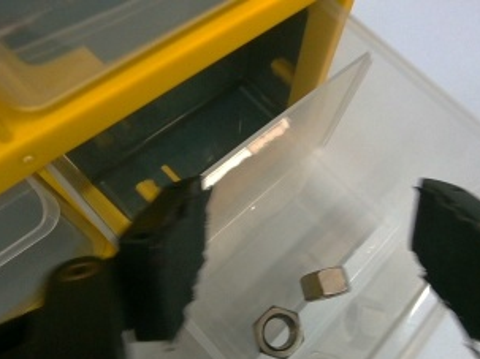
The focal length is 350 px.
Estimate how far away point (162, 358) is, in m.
0.17
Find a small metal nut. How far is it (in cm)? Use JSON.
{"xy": [279, 351], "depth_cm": 14.3}
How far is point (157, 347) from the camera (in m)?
0.17
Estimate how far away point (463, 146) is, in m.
0.13
